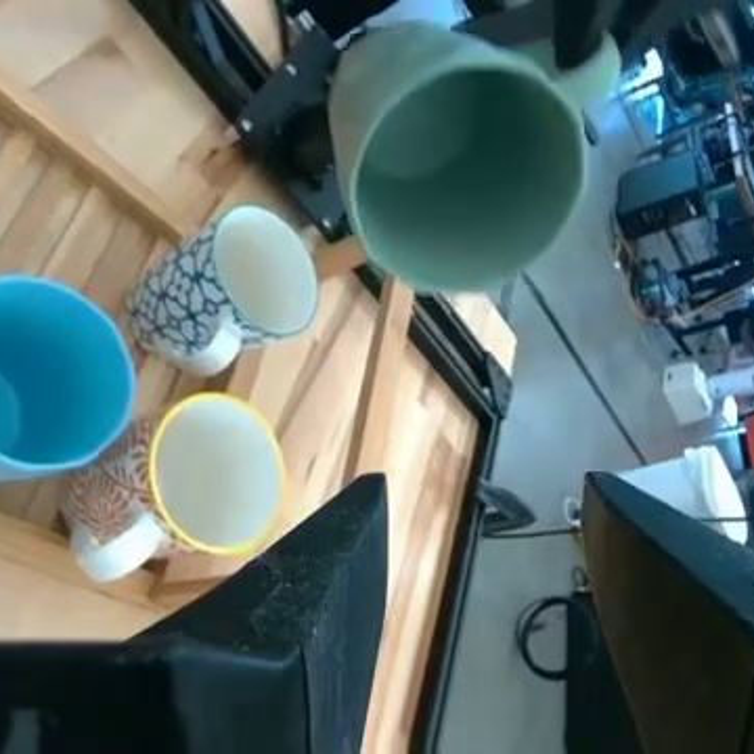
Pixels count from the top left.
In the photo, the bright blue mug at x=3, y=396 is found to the left of the gripper.
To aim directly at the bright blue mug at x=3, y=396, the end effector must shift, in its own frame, down.
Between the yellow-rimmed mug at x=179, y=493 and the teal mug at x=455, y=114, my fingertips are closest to the teal mug.
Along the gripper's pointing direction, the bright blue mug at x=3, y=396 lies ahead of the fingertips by 23.9 cm.
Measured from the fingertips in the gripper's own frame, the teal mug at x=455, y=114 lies 0.1 cm to the right, 6.1 cm up and 21.0 cm forward.
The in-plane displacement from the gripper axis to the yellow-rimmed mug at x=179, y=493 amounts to 13.2 cm to the left and 11.1 cm down.
